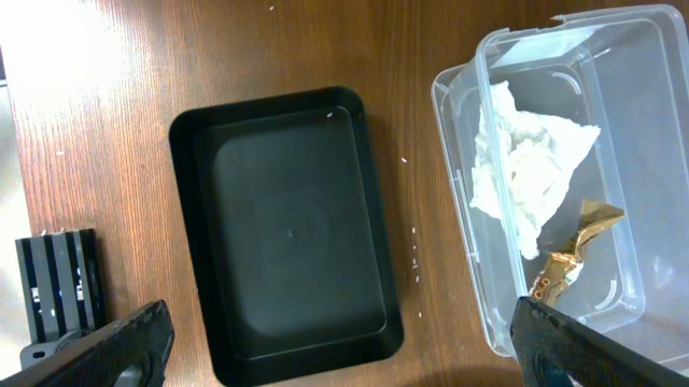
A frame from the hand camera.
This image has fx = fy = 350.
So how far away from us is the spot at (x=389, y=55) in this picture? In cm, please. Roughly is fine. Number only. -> 38
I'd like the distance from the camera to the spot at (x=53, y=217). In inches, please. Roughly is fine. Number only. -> 14
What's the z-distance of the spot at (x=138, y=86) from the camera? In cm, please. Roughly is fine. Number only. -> 36
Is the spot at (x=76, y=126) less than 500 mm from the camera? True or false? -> true
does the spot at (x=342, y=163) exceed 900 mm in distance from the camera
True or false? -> false
